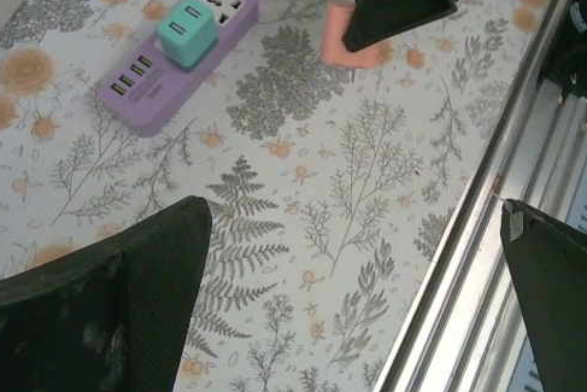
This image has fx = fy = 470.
Does the purple socket strip appear to the left or to the right of the orange plug at (339, 11) in the frame?
=> left
Determine whether the teal plug at (189, 29) must move left or right to become horizontally centred in the image.
=> right
Is the teal plug at (189, 29) too wide to be grasped by fingers that can open only to 2 cm? True or false?
=> true
